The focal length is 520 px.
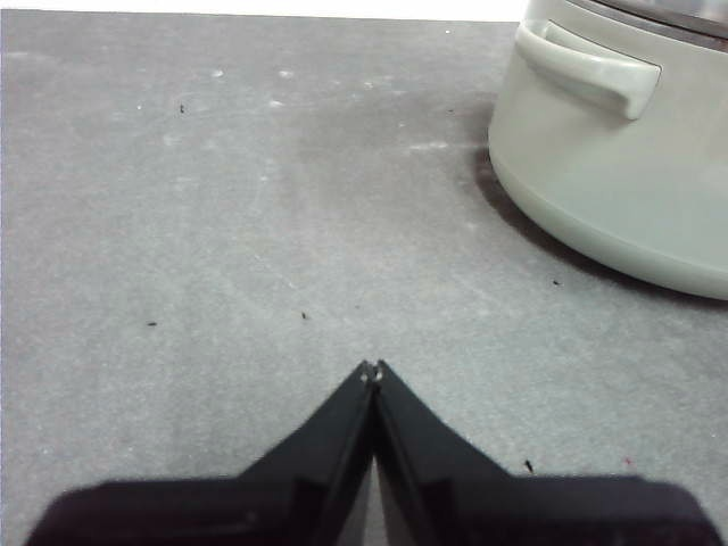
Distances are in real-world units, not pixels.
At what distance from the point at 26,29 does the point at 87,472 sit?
534 millimetres

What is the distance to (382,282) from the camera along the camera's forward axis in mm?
284

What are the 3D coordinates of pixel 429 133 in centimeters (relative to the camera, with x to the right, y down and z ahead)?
(4.7, -11.7, 42.9)

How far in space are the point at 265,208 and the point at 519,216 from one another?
0.167m

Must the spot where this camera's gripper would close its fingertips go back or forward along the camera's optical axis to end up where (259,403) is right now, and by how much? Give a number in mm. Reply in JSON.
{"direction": "forward", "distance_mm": 86}

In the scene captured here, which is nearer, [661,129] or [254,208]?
[661,129]

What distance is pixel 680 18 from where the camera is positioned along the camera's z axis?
8.50 inches

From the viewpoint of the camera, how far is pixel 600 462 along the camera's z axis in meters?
0.212

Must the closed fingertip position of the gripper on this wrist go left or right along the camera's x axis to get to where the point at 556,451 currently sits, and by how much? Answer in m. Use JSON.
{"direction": "right", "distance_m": 0.076}

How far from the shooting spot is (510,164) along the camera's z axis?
1.044 ft

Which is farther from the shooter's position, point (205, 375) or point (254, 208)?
point (254, 208)

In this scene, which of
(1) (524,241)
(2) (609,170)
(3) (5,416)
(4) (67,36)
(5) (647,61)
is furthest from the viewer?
(4) (67,36)

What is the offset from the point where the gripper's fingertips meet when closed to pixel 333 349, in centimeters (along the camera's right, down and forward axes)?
(-1.8, 0.9, 11.2)

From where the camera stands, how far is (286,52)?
54.5cm

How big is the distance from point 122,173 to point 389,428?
1.029 ft

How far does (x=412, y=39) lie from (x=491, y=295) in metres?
0.443

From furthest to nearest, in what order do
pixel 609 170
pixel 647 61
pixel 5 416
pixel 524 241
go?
pixel 524 241
pixel 609 170
pixel 647 61
pixel 5 416

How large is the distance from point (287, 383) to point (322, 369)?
17 mm

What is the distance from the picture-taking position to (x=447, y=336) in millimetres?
258

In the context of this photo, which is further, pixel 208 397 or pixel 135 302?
pixel 135 302

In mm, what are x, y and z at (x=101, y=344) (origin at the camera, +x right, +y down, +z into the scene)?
(-123, 32, 235)

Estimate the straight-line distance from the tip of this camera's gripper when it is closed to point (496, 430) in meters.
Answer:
0.108

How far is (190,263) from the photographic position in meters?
0.281

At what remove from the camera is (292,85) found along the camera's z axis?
48.0 cm

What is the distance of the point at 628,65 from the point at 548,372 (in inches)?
5.54

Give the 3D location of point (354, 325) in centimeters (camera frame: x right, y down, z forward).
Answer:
(-0.9, 2.6, 25.7)

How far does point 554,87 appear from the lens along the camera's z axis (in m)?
0.265
